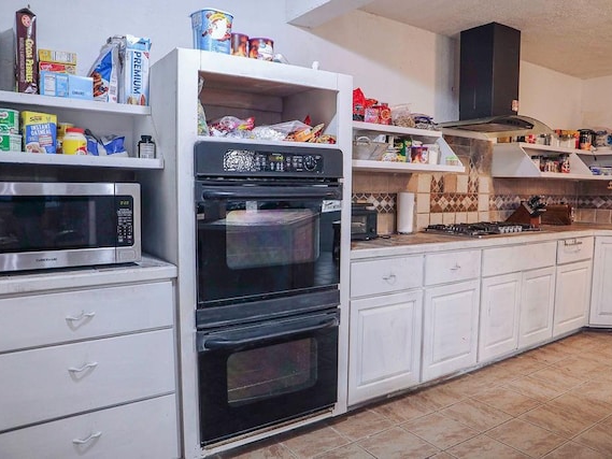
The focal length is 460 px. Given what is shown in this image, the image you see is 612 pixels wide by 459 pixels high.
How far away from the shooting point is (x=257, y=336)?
187 centimetres

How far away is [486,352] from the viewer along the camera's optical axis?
2808 millimetres

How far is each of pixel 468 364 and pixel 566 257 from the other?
4.03ft

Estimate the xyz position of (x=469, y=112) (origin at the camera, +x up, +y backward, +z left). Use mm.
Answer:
(806, -3160, -1124)

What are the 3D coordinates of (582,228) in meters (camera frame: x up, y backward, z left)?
(0.01, -3.63, -2.18)

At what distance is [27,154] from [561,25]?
126 inches

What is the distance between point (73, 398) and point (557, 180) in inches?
167

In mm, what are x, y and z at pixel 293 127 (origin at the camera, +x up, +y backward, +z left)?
(454, -2043, 57)

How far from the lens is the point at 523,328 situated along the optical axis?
302 centimetres

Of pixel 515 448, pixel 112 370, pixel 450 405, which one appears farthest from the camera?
pixel 450 405

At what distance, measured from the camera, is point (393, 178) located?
3.06m

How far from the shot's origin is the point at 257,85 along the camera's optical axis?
2138 mm

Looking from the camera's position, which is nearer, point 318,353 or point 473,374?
point 318,353

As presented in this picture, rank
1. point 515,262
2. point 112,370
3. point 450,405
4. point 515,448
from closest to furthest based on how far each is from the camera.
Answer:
point 112,370, point 515,448, point 450,405, point 515,262

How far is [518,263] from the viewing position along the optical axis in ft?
9.62

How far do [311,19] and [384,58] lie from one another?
0.69 meters

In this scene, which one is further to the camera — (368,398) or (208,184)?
(368,398)

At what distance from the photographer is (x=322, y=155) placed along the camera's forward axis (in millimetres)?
1999

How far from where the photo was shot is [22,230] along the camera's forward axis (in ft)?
5.15

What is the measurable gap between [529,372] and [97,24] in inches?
119

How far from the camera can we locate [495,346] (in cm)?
285

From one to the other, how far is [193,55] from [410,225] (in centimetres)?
181
